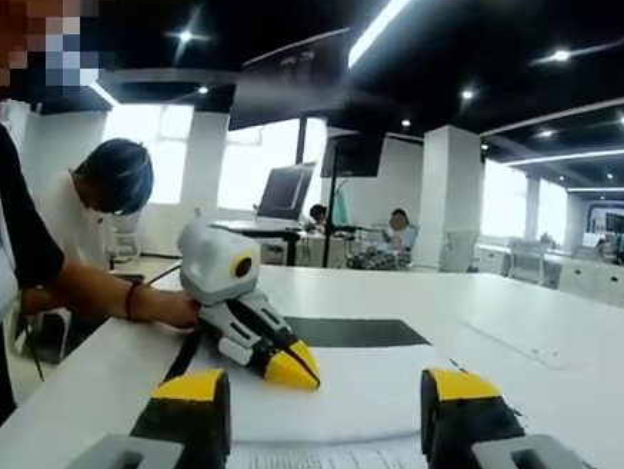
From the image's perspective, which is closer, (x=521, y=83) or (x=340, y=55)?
(x=340, y=55)

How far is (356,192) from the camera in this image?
4.91 metres

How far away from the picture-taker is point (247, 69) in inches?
48.34

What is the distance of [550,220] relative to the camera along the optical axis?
4.90 meters

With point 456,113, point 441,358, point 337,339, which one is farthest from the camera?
point 456,113

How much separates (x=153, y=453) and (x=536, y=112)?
4820mm

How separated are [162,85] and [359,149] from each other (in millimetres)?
3579

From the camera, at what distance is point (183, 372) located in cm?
25.6

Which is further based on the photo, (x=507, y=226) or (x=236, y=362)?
(x=507, y=226)

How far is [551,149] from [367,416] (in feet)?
19.66

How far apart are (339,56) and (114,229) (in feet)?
9.53

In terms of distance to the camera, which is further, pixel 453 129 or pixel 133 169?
pixel 453 129

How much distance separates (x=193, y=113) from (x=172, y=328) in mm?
4956

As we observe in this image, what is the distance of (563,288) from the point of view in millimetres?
1899

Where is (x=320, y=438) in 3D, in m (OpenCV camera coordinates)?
(0.005, 0.149, 0.185)

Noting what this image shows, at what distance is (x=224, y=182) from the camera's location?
461.8 cm

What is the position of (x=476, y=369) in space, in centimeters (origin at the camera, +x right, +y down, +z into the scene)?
(19.6, 16.5, 30.0)

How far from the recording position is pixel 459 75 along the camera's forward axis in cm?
300.1

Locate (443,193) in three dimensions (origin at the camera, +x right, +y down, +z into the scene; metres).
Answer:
(1.960, -0.609, 4.202)

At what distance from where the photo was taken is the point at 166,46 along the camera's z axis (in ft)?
9.43

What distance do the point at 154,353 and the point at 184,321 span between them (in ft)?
0.18

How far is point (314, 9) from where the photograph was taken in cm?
229.5

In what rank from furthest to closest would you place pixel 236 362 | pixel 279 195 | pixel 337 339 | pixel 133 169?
pixel 279 195 → pixel 133 169 → pixel 337 339 → pixel 236 362
